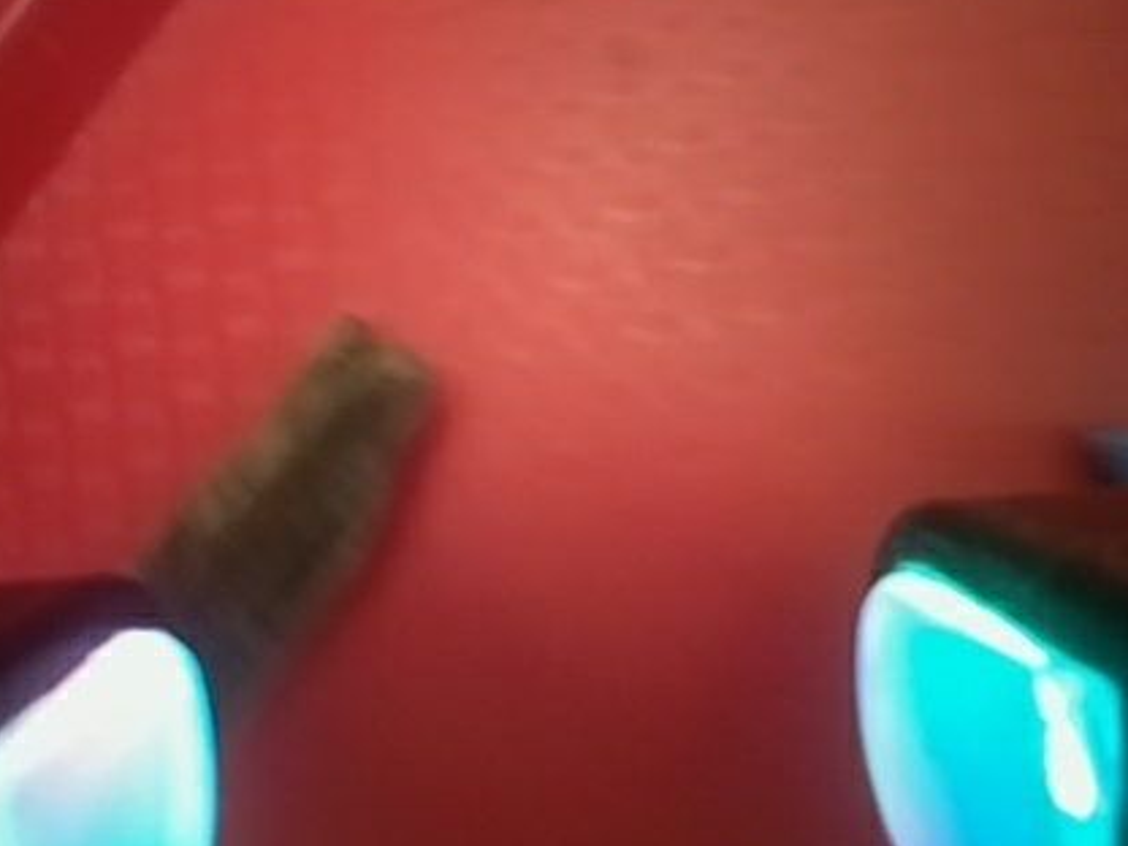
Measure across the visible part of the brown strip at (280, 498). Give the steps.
True size ≈ 2.4 cm
Edges: (230, 454), (361, 569)
Size in pixels = √((361 - 230)² + (569 - 454)²) = 174 px
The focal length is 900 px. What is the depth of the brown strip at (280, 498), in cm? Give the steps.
Distance from the camera = focal length × true size / size in pixels = 900 × 2.4 / 174 = 12.4 cm
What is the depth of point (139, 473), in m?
0.128
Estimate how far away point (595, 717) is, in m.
0.121
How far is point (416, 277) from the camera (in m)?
0.128
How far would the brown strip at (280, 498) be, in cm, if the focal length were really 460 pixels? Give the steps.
Distance from the camera = focal length × true size / size in pixels = 460 × 2.4 / 174 = 6.3 cm
